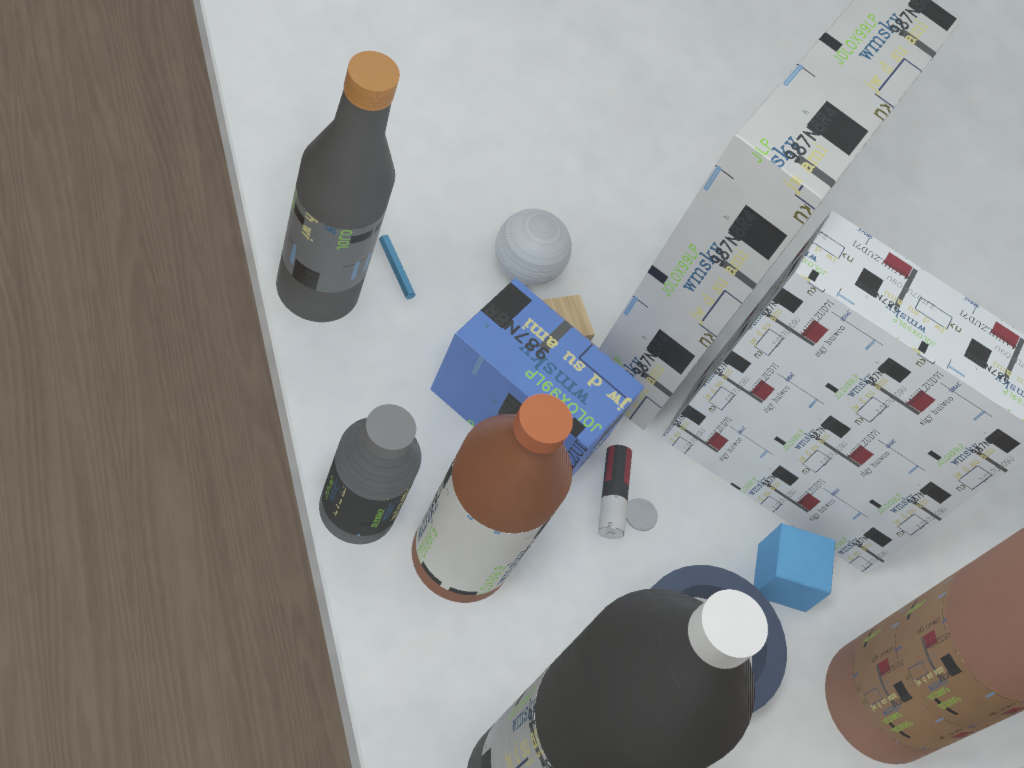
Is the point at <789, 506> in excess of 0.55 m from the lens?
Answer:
Yes.
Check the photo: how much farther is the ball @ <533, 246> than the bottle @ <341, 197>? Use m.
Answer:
0.139
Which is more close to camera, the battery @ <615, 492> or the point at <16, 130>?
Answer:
battery @ <615, 492>
